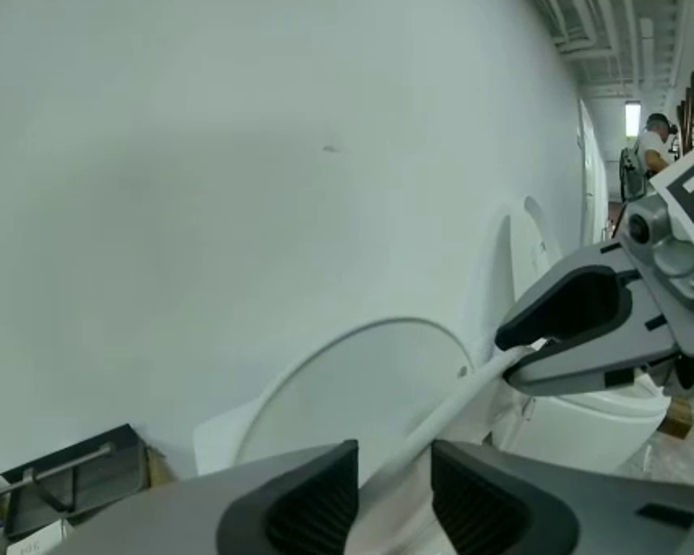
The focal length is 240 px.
Query: What's the distance to the surface at (x=171, y=309) from the camera position?
Result: 31.0 centimeters
Query: Which one is closer to the lens, the surface at (x=237, y=242) or the surface at (x=430, y=406), in this image?
Result: the surface at (x=430, y=406)
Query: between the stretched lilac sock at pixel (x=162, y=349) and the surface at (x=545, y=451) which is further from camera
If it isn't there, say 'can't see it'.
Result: can't see it
Query: Locate a round lid and estimate the distance from the camera (centimetres). If it isn't there, say 'can't see it'.
Result: (x=334, y=393), 19.3 centimeters
